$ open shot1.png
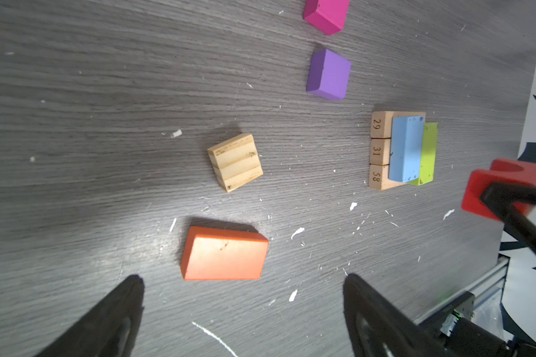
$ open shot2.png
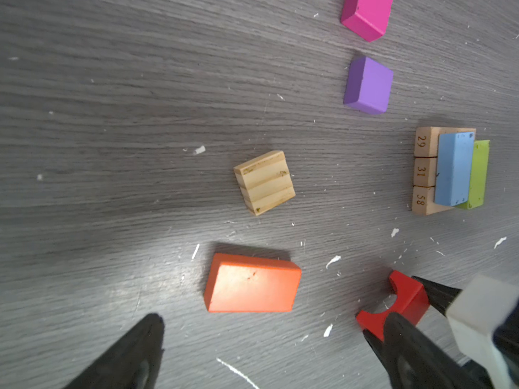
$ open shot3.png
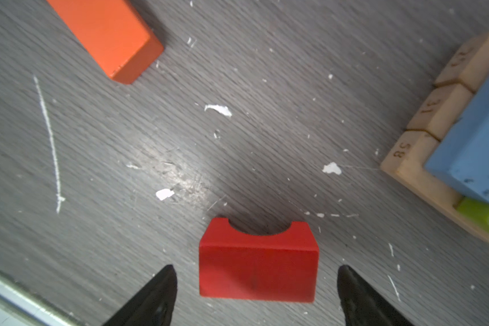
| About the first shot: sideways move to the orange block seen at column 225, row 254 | 1 centimetre to the left |
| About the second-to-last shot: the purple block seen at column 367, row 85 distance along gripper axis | 12 centimetres |
